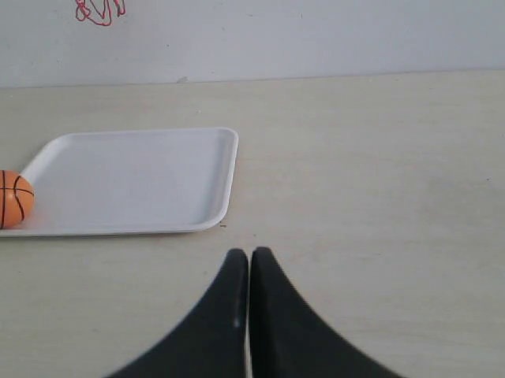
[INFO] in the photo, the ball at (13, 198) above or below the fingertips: above
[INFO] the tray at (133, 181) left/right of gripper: left
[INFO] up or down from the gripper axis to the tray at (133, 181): down
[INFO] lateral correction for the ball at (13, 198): 23.2cm left
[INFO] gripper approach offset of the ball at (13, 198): 25.7cm
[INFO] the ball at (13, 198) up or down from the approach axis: down
